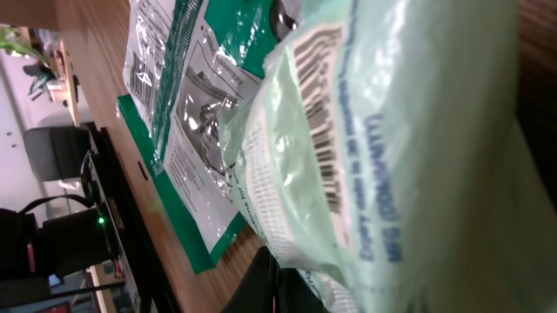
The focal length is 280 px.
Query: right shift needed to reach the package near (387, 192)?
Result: Yes.
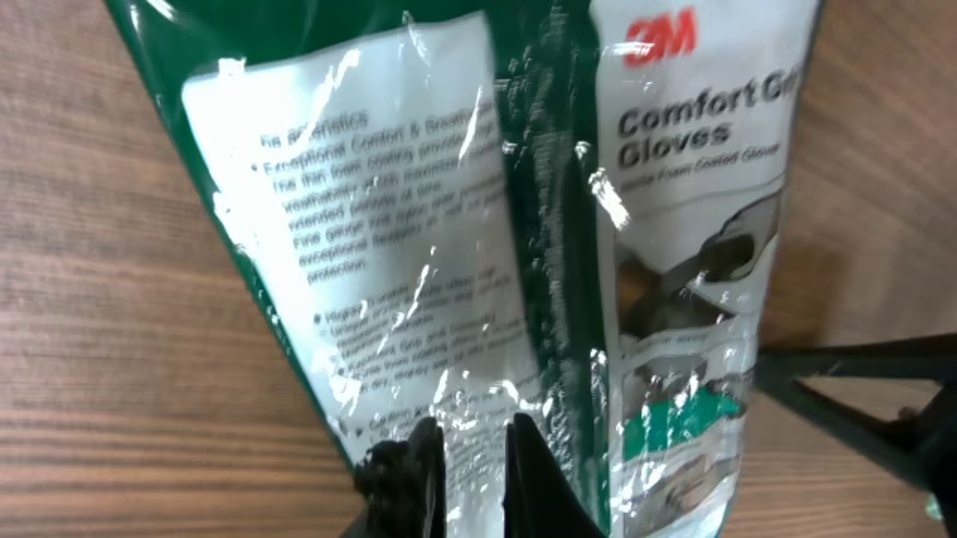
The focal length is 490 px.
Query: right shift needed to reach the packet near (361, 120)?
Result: No.
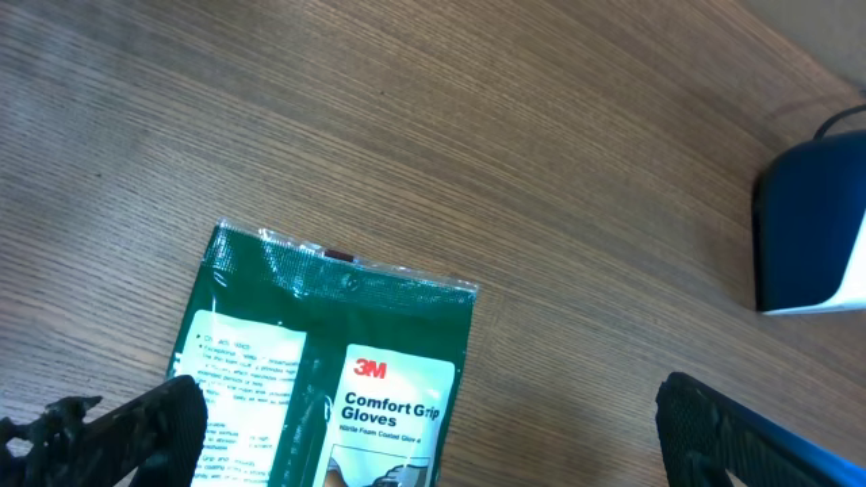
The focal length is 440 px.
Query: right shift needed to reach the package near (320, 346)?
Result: No.
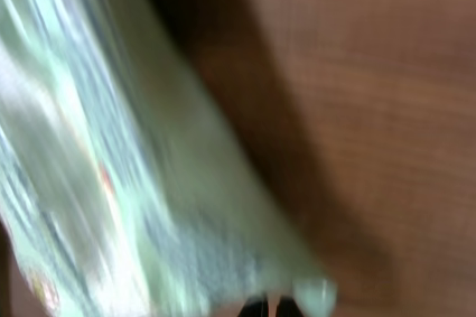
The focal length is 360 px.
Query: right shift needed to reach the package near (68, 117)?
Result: No.
